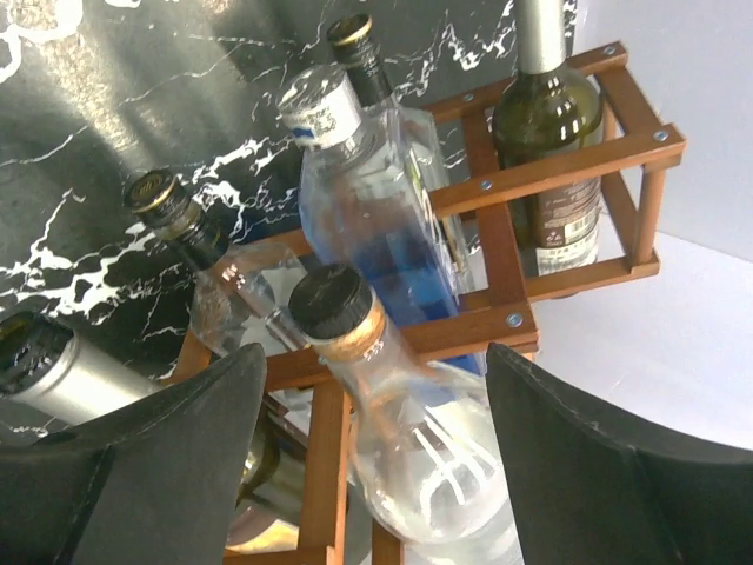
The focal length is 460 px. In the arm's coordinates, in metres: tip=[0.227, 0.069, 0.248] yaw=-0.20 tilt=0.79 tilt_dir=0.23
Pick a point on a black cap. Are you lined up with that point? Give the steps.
Black cap: at (331, 301)
Going straight down, the gripper lands at: (350, 333)
Gap right in the picture ≈ -0.001 m
Gap up in the picture ≈ 0.009 m
Picture right, in the arm's axes = (cos(yaw), sin(yaw)) = (cos(-0.20), sin(-0.20)) = (0.980, -0.199)
Picture up, in the arm's axes = (-sin(yaw), cos(yaw)) = (0.199, 0.980)
Move = gap right × picture right + gap up × picture up = -0.001 × (0.980, -0.199) + 0.009 × (0.199, 0.980) = (0.001, 0.009) m
New position = tip + move = (0.227, 0.069) + (0.001, 0.009) = (0.228, 0.078) m
Distance to move = √(0.001² + 0.009²) = 0.009 m
Lined up (within 0.02 m)? 0.009 < 0.02, so yes
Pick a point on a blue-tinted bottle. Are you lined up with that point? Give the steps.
Blue-tinted bottle: at (377, 200)
Going straight down, the gripper lands at: (350, 333)
Gap right in the picture ≈ 0.059 m
Gap up in the picture ≈ 0.016 m
Picture right, in the arm's axes = (cos(yaw), sin(yaw)) = (cos(-0.20), sin(-0.20)) = (0.980, -0.199)
Picture up, in the arm's axes = (-sin(yaw), cos(yaw)) = (0.199, 0.980)
Move = gap right × picture right + gap up × picture up = 0.059 × (0.980, -0.199) + 0.016 × (0.199, 0.980) = (0.061, 0.004) m
New position = tip + move = (0.227, 0.069) + (0.061, 0.004) = (0.288, 0.073) m
Distance to move = √(0.061² + 0.004²) = 0.061 m
Lined up (within 0.02 m)? 0.061 ≥ 0.02, so no
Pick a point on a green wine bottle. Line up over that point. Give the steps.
Green wine bottle: at (544, 118)
Going straight down, the gripper lands at: (350, 333)
Gap right in the picture ≈ 0.216 m
Gap up in the picture ≈ 0.030 m
Picture right, in the arm's axes = (cos(yaw), sin(yaw)) = (cos(-0.20), sin(-0.20)) = (0.980, -0.199)
Picture up, in the arm's axes = (-sin(yaw), cos(yaw)) = (0.199, 0.980)
Move = gap right × picture right + gap up × picture up = 0.216 × (0.980, -0.199) + 0.030 × (0.199, 0.980) = (0.218, -0.014) m
New position = tip + move = (0.227, 0.069) + (0.218, -0.014) = (0.445, 0.055) m
Distance to move = √(0.218² + (-0.014)²) = 0.218 m
Already lined up (within 0.02 m)? 0.218 ≥ 0.02, so no
